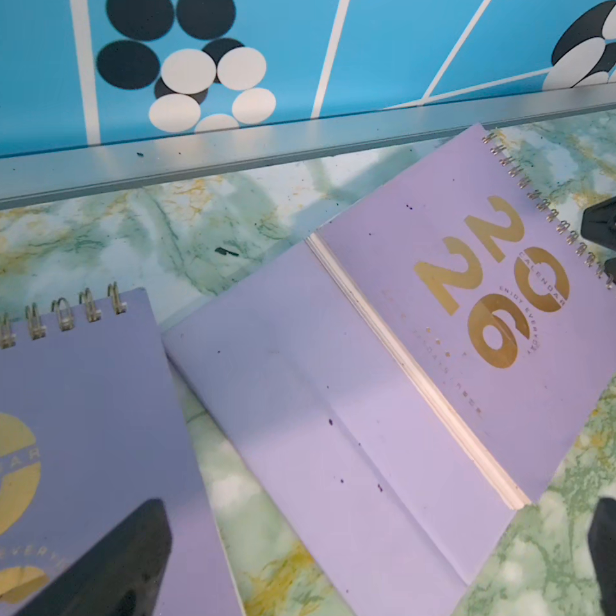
The real width of the lilac card-covered calendar @ (399, 369) is roughly 15 cm.
